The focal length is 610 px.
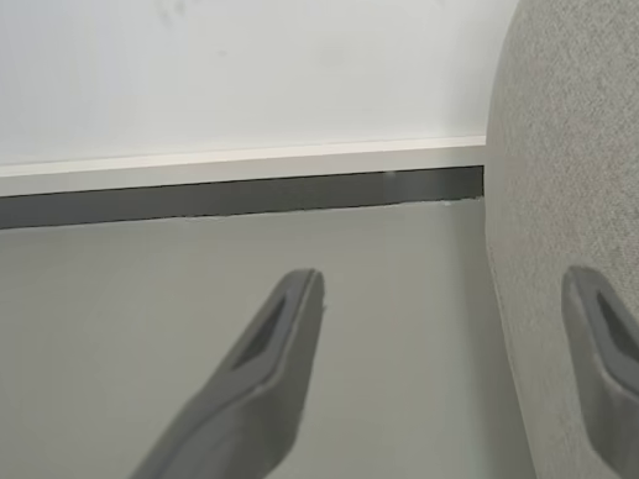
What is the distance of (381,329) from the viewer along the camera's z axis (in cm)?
50.2

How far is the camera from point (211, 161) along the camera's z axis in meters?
0.572

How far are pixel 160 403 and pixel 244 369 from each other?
0.430 meters

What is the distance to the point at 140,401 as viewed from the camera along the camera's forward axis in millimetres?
496

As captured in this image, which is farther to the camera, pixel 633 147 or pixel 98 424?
pixel 98 424

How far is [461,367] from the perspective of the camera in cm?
45.8

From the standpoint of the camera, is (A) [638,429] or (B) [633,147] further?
(B) [633,147]

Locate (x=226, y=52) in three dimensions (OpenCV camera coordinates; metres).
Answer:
(-0.071, -0.148, 0.508)

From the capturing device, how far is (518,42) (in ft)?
0.959

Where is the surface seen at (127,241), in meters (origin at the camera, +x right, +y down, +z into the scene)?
(-0.178, 0.002, 0.626)

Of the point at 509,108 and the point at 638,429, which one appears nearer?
the point at 638,429

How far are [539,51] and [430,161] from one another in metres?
0.285

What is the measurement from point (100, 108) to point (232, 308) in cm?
19.9

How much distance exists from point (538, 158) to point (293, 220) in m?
0.375

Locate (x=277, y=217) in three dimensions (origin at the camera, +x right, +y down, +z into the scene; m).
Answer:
(-0.039, -0.022, 0.610)

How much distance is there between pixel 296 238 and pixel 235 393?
50.8cm

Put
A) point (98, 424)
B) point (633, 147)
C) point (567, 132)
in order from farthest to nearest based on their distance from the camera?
point (98, 424)
point (567, 132)
point (633, 147)

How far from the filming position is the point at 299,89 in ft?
1.714

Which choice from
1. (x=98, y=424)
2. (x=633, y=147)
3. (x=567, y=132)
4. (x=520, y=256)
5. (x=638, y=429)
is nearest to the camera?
(x=638, y=429)

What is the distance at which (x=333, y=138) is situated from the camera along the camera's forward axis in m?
0.554

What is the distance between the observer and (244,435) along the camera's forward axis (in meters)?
0.079

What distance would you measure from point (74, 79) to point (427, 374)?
36.9cm

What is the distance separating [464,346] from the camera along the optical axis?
47.0cm
